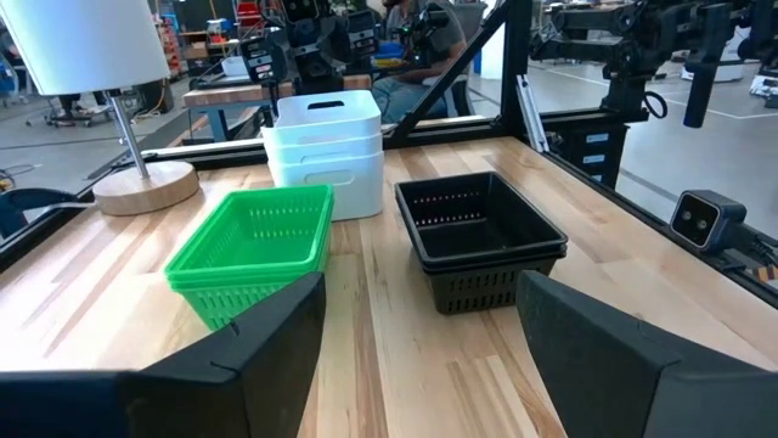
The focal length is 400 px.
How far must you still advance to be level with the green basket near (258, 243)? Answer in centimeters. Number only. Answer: 30.0
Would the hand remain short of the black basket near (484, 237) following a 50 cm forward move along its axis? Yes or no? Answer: no
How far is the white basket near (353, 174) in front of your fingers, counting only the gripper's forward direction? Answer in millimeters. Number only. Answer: 365
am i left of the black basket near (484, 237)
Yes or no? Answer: yes
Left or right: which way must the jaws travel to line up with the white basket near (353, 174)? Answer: left
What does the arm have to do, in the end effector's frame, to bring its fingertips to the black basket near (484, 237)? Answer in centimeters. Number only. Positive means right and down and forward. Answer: [9.1, 10.8, 30.6]
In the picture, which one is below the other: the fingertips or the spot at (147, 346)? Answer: the spot at (147, 346)
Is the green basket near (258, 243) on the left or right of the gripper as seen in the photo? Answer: left
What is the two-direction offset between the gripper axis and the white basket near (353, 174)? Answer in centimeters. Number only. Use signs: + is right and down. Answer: [-5.8, 5.2]
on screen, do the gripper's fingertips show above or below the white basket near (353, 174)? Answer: below
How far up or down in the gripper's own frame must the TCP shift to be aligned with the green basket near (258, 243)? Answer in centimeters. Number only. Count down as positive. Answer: 11.4
